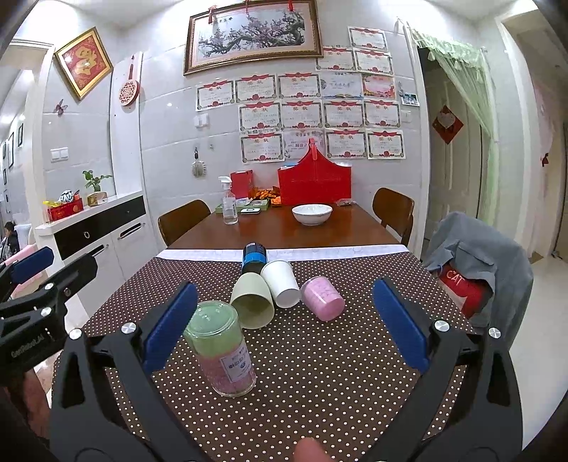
Prompt: Tell me: the red bag at pixel (314, 185) or the pink cup at pixel (323, 297), which is nearer the camera?
A. the pink cup
B. the red bag
Response: A. the pink cup

Prompt: Tell me: the dotted tablecloth at pixel (320, 373) or the spray bottle at pixel (229, 203), which is nearer the camera?
A. the spray bottle
B. the dotted tablecloth
Response: B. the dotted tablecloth

Prompt: Tell me: pixel (190, 178) or the white cup at pixel (282, 283), which is nearer the camera?
A. the white cup at pixel (282, 283)
B. pixel (190, 178)
Response: A. the white cup at pixel (282, 283)

Prompt: Tell me: pixel (203, 343) or pixel (313, 192), which is nearer the camera?
A. pixel (203, 343)
B. pixel (313, 192)
Response: A. pixel (203, 343)

Prompt: Tell me: pixel (111, 149) or pixel (285, 323), which is nearer the camera?
A. pixel (285, 323)
B. pixel (111, 149)
Response: A. pixel (285, 323)

Prompt: Tell me: pixel (145, 150) or pixel (343, 53), which is nearer the camera?
A. pixel (145, 150)
B. pixel (343, 53)
Response: B. pixel (343, 53)

Prompt: If I drew a straight line from the dotted tablecloth at pixel (320, 373) to the red bag at pixel (314, 185), how long would it be?
A. 109.8 inches
B. 40.3 inches
C. 66.5 inches
Response: B. 40.3 inches

